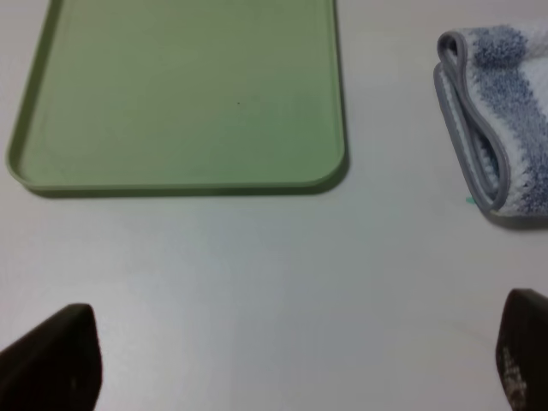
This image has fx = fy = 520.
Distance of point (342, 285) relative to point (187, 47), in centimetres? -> 26.1cm
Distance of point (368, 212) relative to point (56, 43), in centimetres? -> 32.3cm
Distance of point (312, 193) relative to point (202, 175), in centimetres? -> 8.7cm
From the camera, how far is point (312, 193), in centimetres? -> 40.3cm
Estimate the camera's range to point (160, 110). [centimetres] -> 44.2cm
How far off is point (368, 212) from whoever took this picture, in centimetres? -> 39.4cm
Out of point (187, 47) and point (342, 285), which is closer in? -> Point (342, 285)
